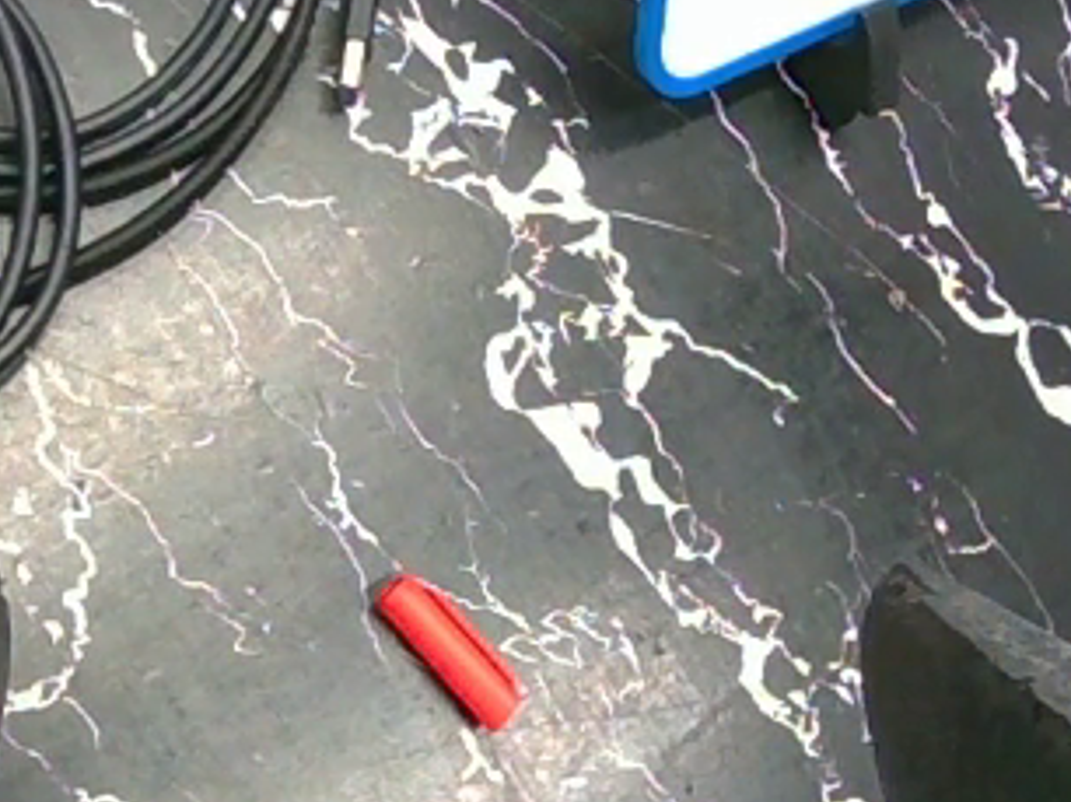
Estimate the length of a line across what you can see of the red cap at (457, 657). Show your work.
Actual size ≈ 4.5 cm
Edges: (385, 578), (513, 717)
Apparent size = sqrt((513 - 385)^2 + (717 - 578)^2) = 189 px
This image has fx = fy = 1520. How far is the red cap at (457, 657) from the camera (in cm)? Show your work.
Distance from the camera = focal length * actual size / apparent size = 1520 * 4.5 / 189 = 36.2 cm
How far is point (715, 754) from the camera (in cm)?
38.8
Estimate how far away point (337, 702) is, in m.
0.358
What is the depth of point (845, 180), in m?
0.441
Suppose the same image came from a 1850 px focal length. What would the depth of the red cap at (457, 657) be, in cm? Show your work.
Distance from the camera = focal length * actual size / apparent size = 1850 * 4.5 / 189 = 44.0 cm
